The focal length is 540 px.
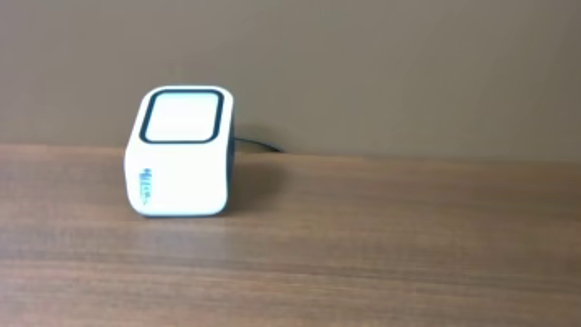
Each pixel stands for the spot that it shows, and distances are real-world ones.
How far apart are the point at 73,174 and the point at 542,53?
51.9 cm

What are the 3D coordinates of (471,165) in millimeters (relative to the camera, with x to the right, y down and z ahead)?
(208, 3, 595)

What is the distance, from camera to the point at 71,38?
24.71 inches

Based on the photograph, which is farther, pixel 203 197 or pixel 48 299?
pixel 203 197

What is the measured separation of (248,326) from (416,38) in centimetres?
35.7

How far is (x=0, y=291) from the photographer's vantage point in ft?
1.367

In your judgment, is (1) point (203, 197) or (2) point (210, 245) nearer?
(2) point (210, 245)

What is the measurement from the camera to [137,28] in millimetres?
612

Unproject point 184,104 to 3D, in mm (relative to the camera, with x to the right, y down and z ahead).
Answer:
(-102, -56, 546)

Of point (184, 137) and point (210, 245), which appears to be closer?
point (210, 245)

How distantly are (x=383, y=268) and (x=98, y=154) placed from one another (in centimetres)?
38.3

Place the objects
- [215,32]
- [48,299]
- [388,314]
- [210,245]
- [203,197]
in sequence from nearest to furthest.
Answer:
1. [388,314]
2. [48,299]
3. [210,245]
4. [203,197]
5. [215,32]

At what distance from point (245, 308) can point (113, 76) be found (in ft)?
1.191

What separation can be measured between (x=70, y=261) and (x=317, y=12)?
0.338m

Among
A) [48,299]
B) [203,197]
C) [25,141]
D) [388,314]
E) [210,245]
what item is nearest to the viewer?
[388,314]

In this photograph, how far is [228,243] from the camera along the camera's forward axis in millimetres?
466

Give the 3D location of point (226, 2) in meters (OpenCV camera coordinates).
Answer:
(-0.064, -0.167, 0.585)

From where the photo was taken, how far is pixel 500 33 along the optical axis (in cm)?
55.2

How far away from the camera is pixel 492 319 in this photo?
1.178ft

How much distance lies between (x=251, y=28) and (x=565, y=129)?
1.211 ft

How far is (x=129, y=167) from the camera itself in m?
0.497

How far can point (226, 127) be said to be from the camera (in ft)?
1.703

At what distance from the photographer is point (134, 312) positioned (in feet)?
1.266
